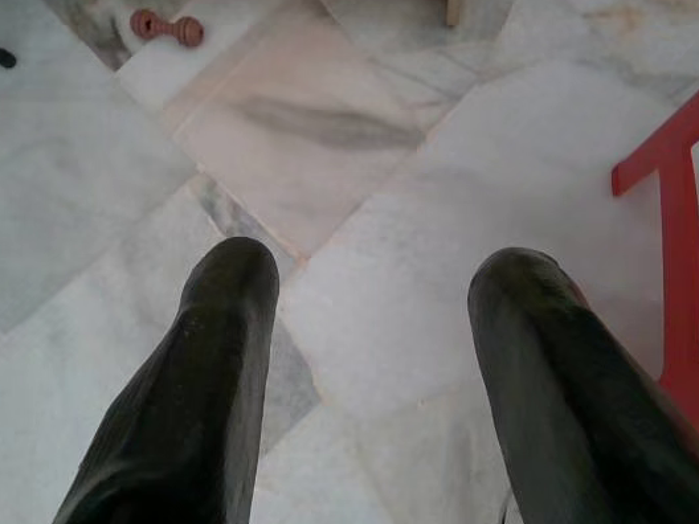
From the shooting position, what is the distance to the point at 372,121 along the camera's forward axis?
27.75 inches

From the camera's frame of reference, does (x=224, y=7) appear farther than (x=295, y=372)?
Yes

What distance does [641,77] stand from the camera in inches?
26.78

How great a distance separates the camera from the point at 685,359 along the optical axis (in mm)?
432

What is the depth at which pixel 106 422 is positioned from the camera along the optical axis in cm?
6.2

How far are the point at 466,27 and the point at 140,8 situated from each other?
50.7 cm

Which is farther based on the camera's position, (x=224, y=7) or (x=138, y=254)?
(x=224, y=7)

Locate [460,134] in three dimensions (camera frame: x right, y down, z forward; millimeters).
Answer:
(141, -162, 682)

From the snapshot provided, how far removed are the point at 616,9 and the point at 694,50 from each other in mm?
113

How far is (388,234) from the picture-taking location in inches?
25.45

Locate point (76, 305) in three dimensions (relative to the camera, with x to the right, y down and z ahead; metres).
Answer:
(-0.346, 0.055, 0.669)

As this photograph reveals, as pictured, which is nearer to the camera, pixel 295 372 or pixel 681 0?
pixel 295 372

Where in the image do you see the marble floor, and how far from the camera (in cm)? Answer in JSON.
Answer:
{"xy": [347, 204], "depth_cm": 66.7}

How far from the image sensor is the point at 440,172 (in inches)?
26.25

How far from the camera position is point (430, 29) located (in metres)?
0.746

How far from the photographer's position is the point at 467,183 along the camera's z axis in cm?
65.7

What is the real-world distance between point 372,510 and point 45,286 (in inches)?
19.47

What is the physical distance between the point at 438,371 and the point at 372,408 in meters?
0.082
